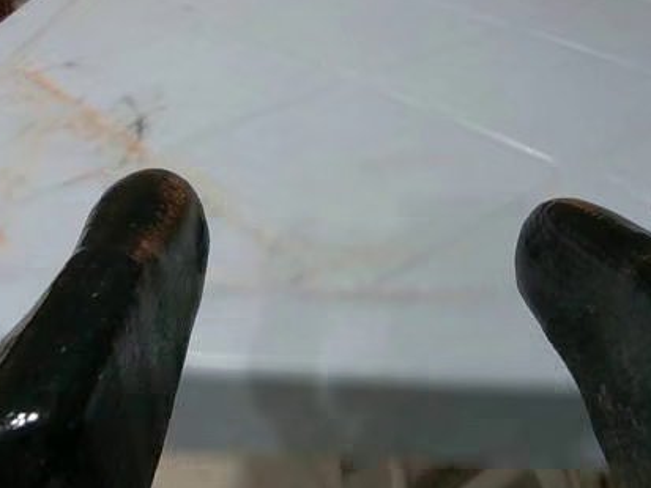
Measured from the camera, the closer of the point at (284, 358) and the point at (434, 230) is the point at (284, 358).
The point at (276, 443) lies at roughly 199 millimeters from the camera.
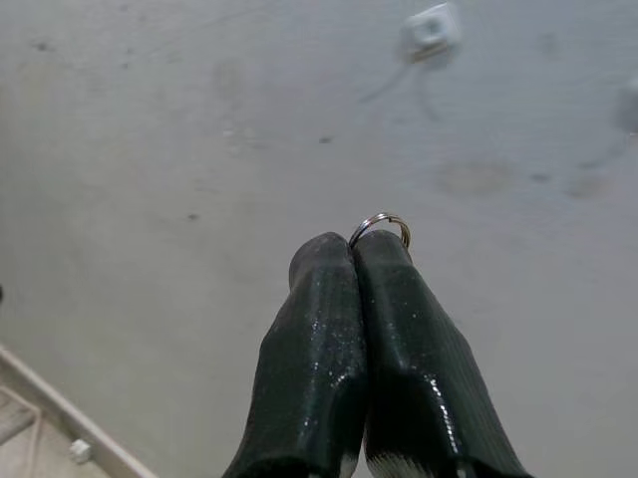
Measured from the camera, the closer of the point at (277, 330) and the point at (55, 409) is the point at (277, 330).
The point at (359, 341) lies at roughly 62 millimeters from the camera.
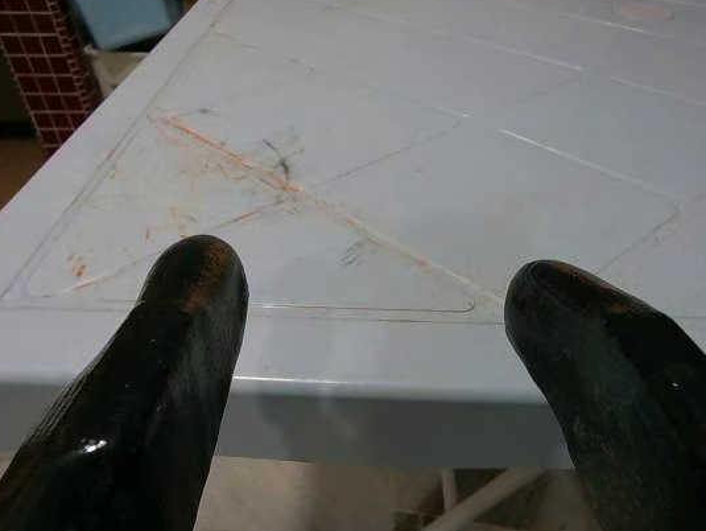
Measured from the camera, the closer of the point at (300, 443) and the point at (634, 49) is the point at (300, 443).
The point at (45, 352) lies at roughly 180 millimeters from the camera.
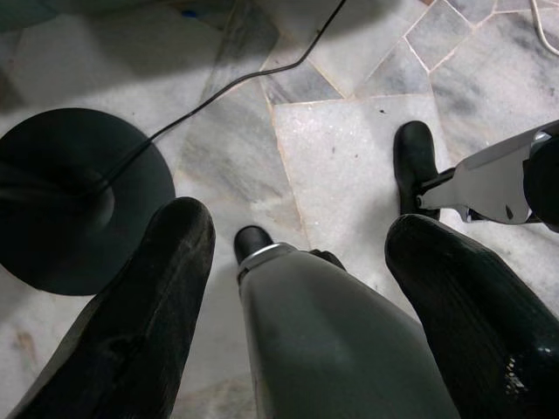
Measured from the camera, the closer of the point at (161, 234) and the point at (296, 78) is the point at (161, 234).
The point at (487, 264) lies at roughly 68 millimeters from the camera.
